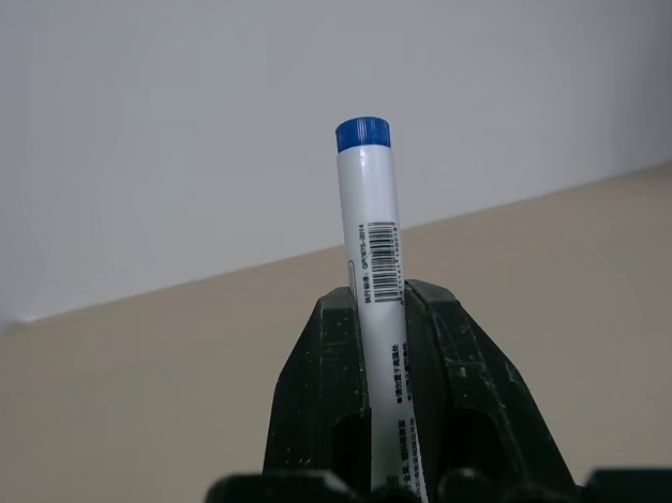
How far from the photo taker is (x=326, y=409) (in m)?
0.06

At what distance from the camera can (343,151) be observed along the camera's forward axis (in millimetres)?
96

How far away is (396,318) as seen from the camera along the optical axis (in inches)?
3.55

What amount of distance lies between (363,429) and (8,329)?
68.5 cm

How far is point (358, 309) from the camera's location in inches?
3.58

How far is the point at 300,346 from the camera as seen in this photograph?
75mm

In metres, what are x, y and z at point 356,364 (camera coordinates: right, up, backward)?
(0.003, -0.018, -0.067)

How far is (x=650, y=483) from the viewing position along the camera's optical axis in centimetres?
4.9

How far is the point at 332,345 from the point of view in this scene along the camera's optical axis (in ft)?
0.23

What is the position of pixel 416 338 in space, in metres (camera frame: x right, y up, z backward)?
(0.016, -0.017, -0.081)

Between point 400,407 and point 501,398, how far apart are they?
29mm

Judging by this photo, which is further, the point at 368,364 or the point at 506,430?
the point at 368,364

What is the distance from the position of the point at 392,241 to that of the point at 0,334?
2.228 feet

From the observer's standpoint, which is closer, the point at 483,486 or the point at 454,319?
the point at 483,486

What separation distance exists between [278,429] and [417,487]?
4.0 cm

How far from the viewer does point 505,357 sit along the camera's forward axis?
0.226 feet

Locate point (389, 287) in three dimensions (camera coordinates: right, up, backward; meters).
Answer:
(0.012, -0.008, -0.091)

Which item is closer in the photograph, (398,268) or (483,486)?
(483,486)

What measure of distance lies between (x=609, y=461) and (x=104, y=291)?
586 mm

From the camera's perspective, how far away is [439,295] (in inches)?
3.28
